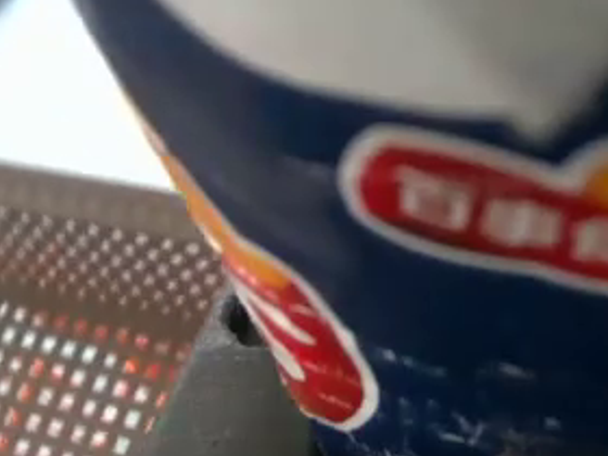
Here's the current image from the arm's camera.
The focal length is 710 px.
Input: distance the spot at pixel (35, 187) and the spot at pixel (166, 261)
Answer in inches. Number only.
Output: 2.4
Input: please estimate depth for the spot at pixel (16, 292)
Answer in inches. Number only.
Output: 14.3
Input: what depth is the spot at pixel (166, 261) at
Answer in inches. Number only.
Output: 11.8
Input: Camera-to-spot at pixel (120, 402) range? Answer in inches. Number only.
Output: 13.2
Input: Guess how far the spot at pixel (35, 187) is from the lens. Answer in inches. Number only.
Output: 11.8
